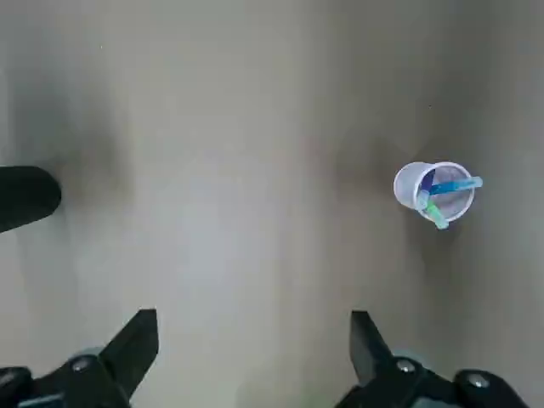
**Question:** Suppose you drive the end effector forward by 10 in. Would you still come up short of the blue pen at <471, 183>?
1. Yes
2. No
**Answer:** 1

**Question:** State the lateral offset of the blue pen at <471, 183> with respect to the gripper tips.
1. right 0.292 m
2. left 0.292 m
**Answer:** 1

